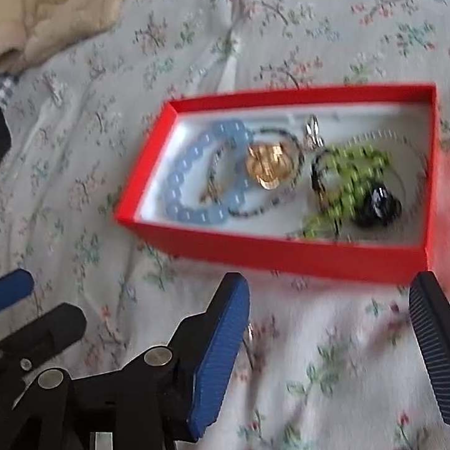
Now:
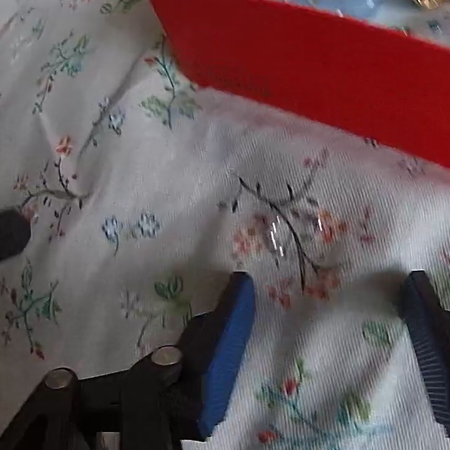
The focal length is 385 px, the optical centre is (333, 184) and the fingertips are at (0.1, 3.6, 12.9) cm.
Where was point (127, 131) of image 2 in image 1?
[139, 298]
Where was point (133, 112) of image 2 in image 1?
[140, 284]
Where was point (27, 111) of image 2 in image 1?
[73, 292]
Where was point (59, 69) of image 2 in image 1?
[85, 260]
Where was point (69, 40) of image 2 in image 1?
[85, 236]
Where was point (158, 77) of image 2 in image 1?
[148, 258]
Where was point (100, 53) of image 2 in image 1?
[108, 246]
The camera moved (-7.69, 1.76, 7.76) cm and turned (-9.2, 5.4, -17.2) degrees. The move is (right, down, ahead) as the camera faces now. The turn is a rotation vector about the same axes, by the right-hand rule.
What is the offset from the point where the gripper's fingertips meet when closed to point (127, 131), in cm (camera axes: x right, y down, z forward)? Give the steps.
Match in image 1: (139, 298)
Lens distortion: too large to triangulate
Estimated depth ≈ 14.2 cm
Right of the camera ≈ -8.6 cm
Down from the camera ≈ -2.2 cm
Offset = (right, down, depth) - fingertips = (-8.6, -2.2, 14.2) - (0.1, 3.6, 12.9) = (-8.7, -5.8, 1.3) cm
If I closed now, would that point be between the fingertips? no
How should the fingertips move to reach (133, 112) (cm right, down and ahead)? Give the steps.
Match in image 1: (140, 284)
Lens distortion: too large to triangulate
Estimated depth ≈ 14.5 cm
Right of the camera ≈ -8.5 cm
Down from the camera ≈ -3.1 cm
Offset = (right, down, depth) - fingertips = (-8.5, -3.1, 14.5) - (0.1, 3.6, 12.9) = (-8.6, -6.7, 1.6) cm
If I closed now, would that point be between the fingertips? no
